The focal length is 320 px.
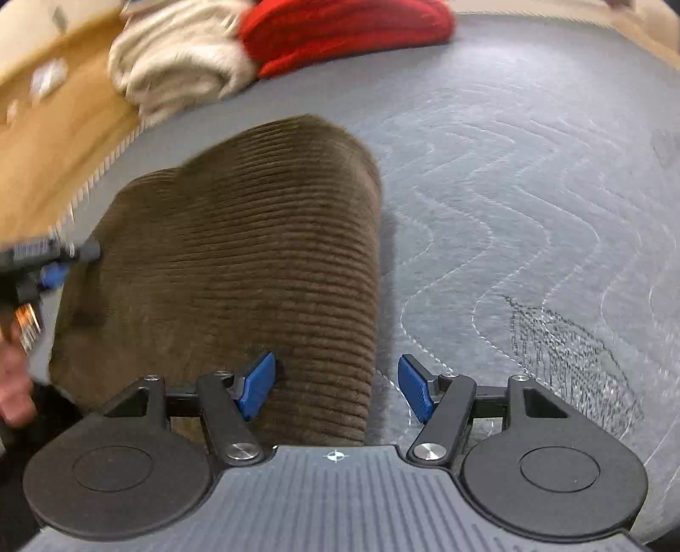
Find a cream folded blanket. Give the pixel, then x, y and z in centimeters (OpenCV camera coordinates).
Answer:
(178, 71), at (-53.1, -70.9, 78.3)

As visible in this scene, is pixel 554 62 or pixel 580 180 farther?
pixel 554 62

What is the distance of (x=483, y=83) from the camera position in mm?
449

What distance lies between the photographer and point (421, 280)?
0.261 metres

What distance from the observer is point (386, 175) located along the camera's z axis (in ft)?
1.171

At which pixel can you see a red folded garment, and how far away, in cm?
(340, 30), 66.0 cm

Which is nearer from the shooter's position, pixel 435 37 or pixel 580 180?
pixel 580 180

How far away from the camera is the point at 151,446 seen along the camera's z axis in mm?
53

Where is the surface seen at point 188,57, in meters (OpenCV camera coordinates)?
(-0.464, -0.703, 0.717)

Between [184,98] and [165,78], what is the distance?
11.1 cm

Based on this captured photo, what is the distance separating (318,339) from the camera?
0.149 m

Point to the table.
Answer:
(46, 161)

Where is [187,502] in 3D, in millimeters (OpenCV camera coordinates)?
(-26, 37, 41)

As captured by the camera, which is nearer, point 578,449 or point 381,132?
point 578,449

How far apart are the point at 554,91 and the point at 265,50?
2.533ft

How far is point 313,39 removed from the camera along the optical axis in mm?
696

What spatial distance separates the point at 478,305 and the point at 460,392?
0.539 ft

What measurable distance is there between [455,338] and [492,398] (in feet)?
0.471

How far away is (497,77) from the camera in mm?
453

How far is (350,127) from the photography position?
453mm
